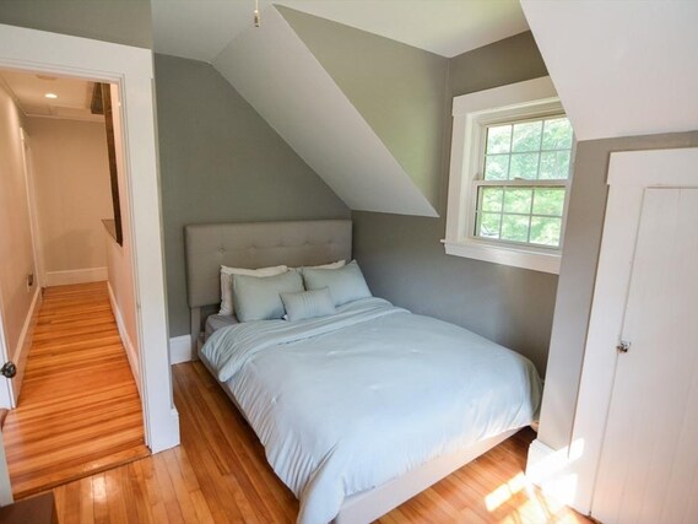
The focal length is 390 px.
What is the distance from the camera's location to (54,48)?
1.61 metres

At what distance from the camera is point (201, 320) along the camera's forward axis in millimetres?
3321

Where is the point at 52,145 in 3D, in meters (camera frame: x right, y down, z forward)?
(-4.12, -1.61, 5.22)

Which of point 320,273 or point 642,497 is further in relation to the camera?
point 320,273

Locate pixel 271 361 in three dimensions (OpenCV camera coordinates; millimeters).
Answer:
(-441, 564, 2182)

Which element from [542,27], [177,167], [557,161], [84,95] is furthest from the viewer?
[84,95]

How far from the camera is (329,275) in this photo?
327 cm

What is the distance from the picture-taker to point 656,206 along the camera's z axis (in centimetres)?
158

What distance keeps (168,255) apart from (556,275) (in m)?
2.81

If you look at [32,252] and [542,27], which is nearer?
[542,27]

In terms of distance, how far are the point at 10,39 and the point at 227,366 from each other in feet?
5.99

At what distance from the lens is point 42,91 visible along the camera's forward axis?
12.3ft

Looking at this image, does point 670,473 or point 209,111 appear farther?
point 209,111

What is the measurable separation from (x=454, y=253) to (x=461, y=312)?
17.9 inches

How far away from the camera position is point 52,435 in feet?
7.43

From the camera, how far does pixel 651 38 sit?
1.33 metres

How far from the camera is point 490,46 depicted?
2.60 metres

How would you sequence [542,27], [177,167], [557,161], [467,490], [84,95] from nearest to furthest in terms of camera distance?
1. [542,27]
2. [467,490]
3. [557,161]
4. [177,167]
5. [84,95]

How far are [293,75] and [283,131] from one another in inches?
32.2

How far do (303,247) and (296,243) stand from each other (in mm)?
85

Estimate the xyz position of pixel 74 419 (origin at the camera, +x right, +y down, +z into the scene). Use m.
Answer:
(-1.77, 1.01, 2.42)

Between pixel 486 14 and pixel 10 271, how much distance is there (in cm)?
385

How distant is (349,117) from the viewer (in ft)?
8.69
